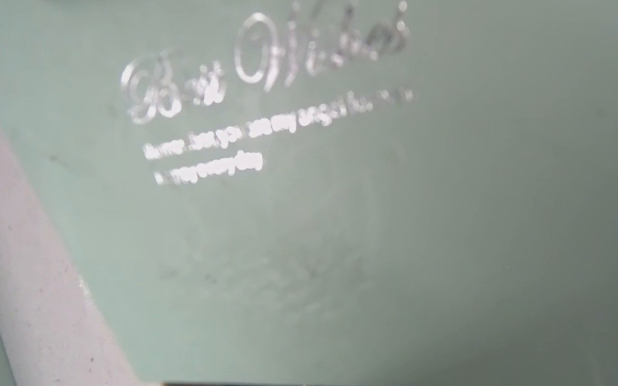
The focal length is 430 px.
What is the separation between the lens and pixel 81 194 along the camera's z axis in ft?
0.224

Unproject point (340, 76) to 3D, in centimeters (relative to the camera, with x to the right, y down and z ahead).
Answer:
(0.4, -1.3, 4.9)

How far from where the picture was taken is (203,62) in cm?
5.3

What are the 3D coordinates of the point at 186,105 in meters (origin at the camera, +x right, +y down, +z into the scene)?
(-0.016, -0.011, 0.056)

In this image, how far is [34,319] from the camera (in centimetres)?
15.2

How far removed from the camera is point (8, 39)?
5.8 cm

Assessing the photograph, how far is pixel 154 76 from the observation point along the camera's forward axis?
0.056 metres

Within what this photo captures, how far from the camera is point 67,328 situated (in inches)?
5.85

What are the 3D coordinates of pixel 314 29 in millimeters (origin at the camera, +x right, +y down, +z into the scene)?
(1, -18, 48)

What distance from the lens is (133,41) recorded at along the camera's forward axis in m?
0.054

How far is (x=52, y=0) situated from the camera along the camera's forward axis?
5.4 centimetres

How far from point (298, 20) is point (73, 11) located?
3.1cm

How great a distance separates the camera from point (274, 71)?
0.051 m
